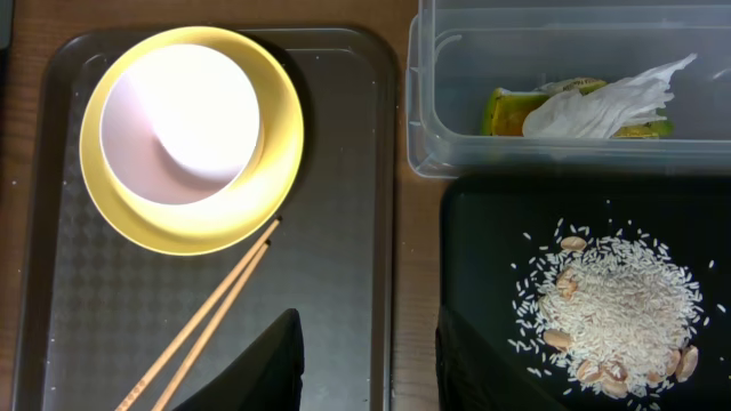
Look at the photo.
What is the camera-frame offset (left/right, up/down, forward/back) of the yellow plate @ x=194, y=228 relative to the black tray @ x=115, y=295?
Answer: right: 0.068 meters, up: 0.056 meters, back: 0.003 meters
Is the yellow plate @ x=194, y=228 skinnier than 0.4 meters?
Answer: yes
